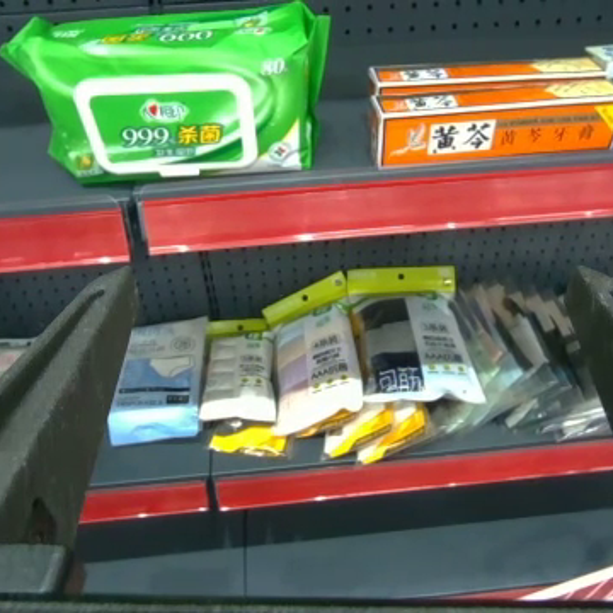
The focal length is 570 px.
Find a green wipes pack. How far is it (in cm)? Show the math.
Pixel: (172, 94)
Opposite edges: (43, 102), (318, 83)
Size in the image = √((318 - 43)² + (102 - 83)²) = 276 px
True size ≈ 18.4 cm
Depth = focal length · true size / size in the image = 570 · 18.4 / 276 = 38.0 cm
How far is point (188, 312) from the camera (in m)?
0.880
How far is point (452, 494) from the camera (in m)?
1.083
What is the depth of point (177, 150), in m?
0.400
